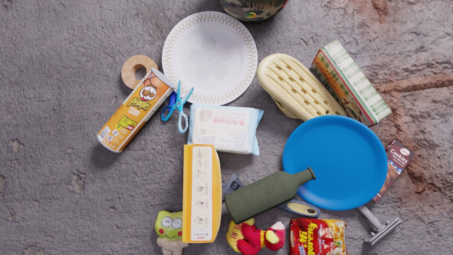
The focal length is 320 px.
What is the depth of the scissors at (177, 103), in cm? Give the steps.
Edge pixels: (180, 82), (161, 118)
Physical size across the view ≈ 10.0 cm
Size in pixels = √((180 - 161)² + (118 - 82)²) = 41 px
Distance from the camera = focal length × physical size / size in pixels = 320 × 10.0 / 41 = 78.0 cm
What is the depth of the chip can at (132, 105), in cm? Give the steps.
Edge pixels: (165, 76), (104, 147)
Physical size across the view ≈ 22.9 cm
Size in pixels = √((165 - 104)² + (147 - 76)²) = 94 px
Distance from the camera = focal length × physical size / size in pixels = 320 × 22.9 / 94 = 78.0 cm
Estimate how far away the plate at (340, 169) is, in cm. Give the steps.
Edge pixels: (281, 162), (387, 162)
Physical size across the view ≈ 24.0 cm
Size in pixels = 387 - 281 = 106 px
Distance from the camera = focal length × physical size / size in pixels = 320 × 24.0 / 106 = 72.5 cm
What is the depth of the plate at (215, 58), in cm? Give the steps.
Edge pixels: (161, 59), (258, 59)
Physical size across the view ≈ 24.6 cm
Size in pixels = 258 - 161 = 97 px
Distance from the camera = focal length × physical size / size in pixels = 320 × 24.6 / 97 = 81.2 cm
